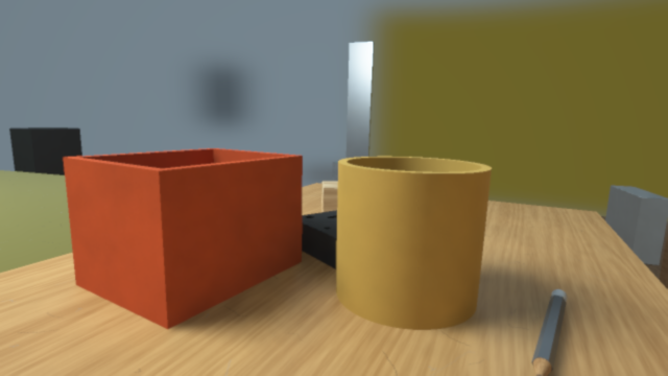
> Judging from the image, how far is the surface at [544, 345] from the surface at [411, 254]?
roughly 0.072 m
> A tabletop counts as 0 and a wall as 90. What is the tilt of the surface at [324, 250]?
roughly 90°
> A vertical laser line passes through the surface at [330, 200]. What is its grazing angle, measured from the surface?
roughly 0°
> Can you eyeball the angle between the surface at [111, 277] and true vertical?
roughly 0°
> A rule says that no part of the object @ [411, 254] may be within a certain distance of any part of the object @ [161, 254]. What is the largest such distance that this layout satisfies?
roughly 0.041 m
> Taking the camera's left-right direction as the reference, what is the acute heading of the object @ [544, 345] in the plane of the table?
roughly 55°
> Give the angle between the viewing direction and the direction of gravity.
roughly 80°
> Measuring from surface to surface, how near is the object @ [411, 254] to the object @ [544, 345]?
roughly 0.034 m
